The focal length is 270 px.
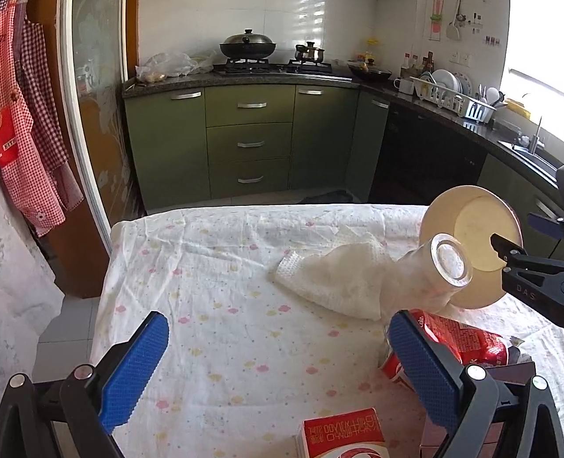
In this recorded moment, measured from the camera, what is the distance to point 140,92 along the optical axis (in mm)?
1032

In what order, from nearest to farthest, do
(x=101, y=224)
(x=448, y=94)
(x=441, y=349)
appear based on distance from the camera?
1. (x=441, y=349)
2. (x=101, y=224)
3. (x=448, y=94)

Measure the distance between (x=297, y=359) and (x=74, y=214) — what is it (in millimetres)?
912

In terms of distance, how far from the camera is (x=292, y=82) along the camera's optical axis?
4.104 feet

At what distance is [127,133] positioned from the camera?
1.187 meters

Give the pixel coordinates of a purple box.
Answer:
[493,426]

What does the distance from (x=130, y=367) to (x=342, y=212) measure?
0.315 m

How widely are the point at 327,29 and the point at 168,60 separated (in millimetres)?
1120

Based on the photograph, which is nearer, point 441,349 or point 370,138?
point 441,349

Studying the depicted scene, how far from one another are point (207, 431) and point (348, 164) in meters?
1.668

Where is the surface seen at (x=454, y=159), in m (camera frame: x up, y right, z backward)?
(0.284, 0.687, -0.901)

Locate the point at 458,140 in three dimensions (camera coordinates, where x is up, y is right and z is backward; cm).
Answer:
(35.2, 69.1, -85.5)

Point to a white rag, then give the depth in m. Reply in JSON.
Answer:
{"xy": [339, 281], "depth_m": 0.262}

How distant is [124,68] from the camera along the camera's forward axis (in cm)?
106.2

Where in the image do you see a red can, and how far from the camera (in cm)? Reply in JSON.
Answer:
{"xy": [467, 347], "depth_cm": 16.4}

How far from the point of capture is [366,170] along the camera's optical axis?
1.494 metres

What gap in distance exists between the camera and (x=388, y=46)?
1.529m

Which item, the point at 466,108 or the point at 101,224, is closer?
the point at 101,224

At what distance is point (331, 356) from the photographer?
21.7 centimetres

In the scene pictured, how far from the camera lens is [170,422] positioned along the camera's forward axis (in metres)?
0.155
